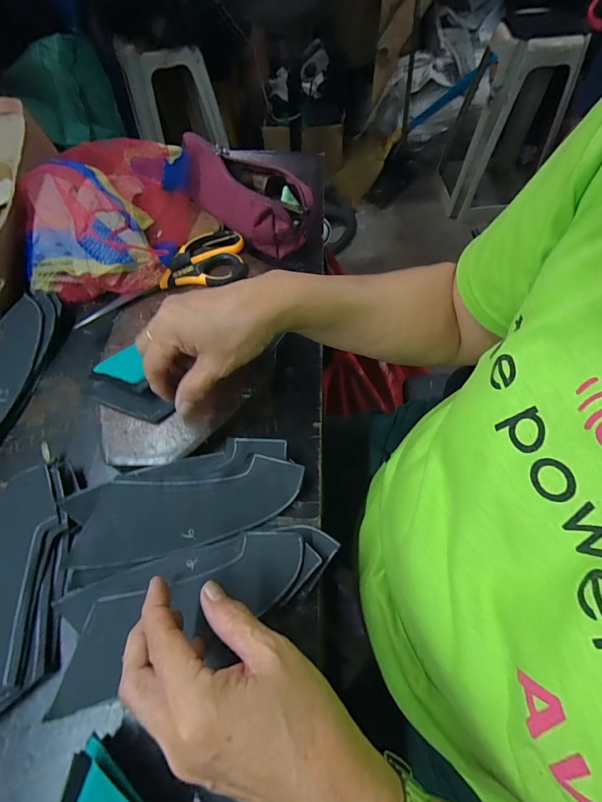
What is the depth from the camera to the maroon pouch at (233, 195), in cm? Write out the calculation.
Edge pixels: (182, 144), (306, 238)
Real size parallel to the image plane: about 19.6 cm
Size in the image = sqrt((306 - 182)^2 + (238 - 144)^2) = 156 px
Focal length: about 370 px
Distance from the camera = focal length * real size / size in the image = 370 * 19.6 / 156 = 46.5 cm
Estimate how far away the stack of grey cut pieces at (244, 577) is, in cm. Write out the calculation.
Edge pixels: (44, 718), (337, 544)
Real size parallel to the image plane: about 25.3 cm
Size in the image = sqrt((337 - 44)^2 + (718 - 544)^2) = 341 px
Distance from the camera = focal length * real size / size in the image = 370 * 25.3 / 341 = 27.5 cm
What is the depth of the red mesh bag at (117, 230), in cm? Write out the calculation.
Edge pixels: (26, 220), (194, 220)
Real size parallel to the image plane: about 20.8 cm
Size in the image = 194 - 26 = 168 px
Distance from the camera = focal length * real size / size in the image = 370 * 20.8 / 168 = 45.8 cm
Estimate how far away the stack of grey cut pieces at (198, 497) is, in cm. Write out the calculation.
Edge pixels: (70, 549), (304, 471)
Real size parallel to the image plane: about 20.5 cm
Size in the image = sqrt((304 - 70)^2 + (549 - 471)^2) = 247 px
Distance from the camera = focal length * real size / size in the image = 370 * 20.5 / 247 = 30.7 cm
